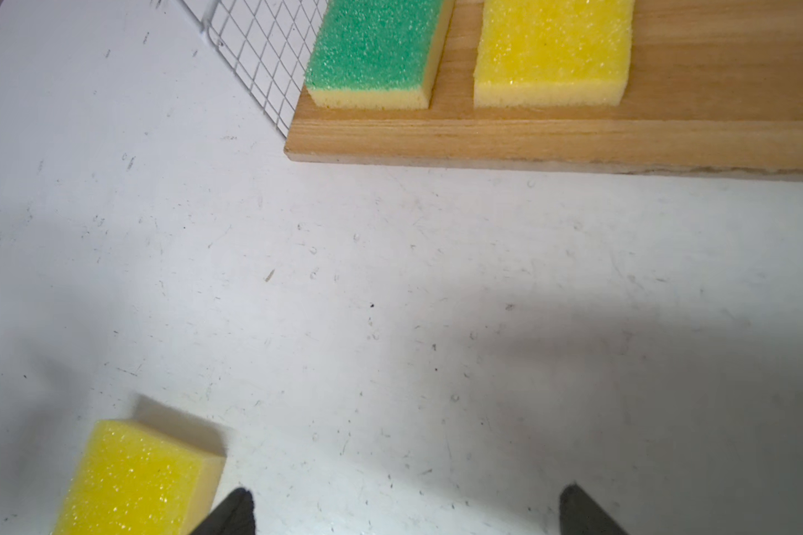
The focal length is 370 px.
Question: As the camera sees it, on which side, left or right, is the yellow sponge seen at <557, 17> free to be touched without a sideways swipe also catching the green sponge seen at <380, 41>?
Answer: right

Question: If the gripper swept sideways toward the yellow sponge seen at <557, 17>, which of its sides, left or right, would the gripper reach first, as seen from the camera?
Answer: left

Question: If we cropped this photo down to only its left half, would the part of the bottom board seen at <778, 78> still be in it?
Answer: no

